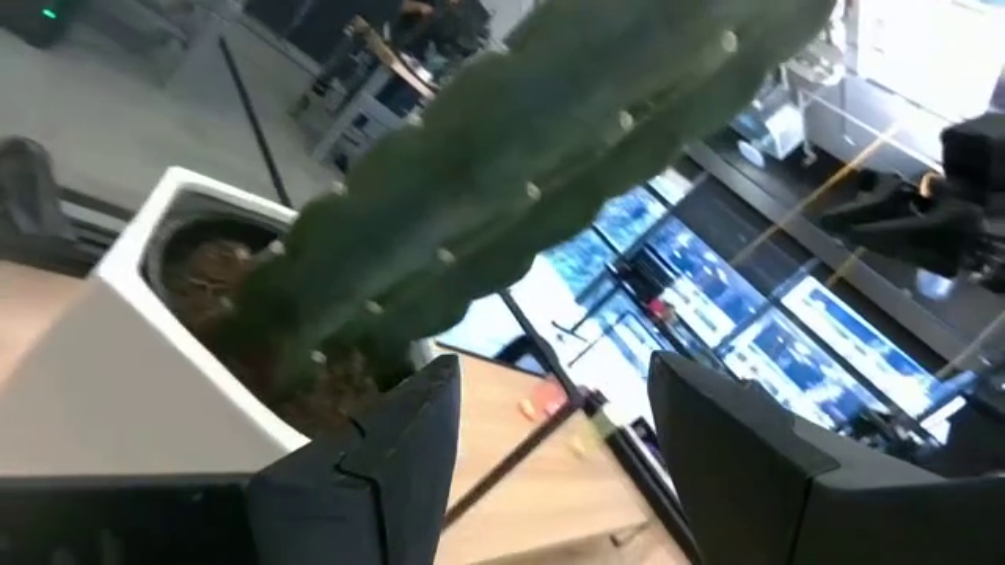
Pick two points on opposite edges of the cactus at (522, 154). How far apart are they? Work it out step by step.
Real size ≈ 6.3 cm
Endpoints: (460, 72), (580, 230)
Size in pixels = √((580 − 460)² + (230 − 72)²) = 198 px
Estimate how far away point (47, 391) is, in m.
0.133
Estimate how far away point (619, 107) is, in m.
0.133
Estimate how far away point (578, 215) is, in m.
0.169
